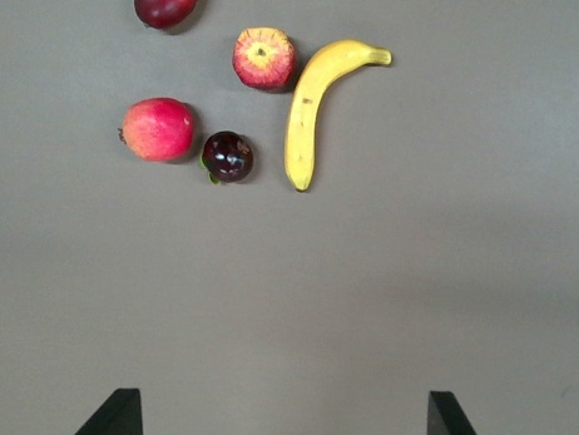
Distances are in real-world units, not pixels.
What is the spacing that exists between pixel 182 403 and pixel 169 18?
1.634ft

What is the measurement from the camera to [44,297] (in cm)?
67.5

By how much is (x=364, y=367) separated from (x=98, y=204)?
1.347ft

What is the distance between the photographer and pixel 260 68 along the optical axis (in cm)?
53.5

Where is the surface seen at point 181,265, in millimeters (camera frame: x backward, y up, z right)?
(-646, -63, -142)

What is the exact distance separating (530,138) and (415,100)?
0.15 metres

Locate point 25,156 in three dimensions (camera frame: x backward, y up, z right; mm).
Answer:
(-646, 79, -341)

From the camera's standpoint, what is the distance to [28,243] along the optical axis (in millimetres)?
664

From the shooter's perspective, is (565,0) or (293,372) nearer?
(565,0)

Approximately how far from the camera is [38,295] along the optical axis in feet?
2.21

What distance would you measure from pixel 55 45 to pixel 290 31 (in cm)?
29.2

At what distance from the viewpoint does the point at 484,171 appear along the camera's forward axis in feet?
1.92

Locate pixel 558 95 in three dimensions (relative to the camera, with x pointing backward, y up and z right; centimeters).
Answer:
(-56.1, 14.4, 31.9)

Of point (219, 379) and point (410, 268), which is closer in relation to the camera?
point (410, 268)

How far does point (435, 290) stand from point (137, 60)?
1.545 feet

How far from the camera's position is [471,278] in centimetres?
60.5

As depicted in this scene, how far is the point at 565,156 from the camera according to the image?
570 millimetres

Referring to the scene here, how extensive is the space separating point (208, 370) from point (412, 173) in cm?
37.9

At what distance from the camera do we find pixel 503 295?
60.4cm

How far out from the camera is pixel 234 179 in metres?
0.58

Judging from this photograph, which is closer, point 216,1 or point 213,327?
point 216,1
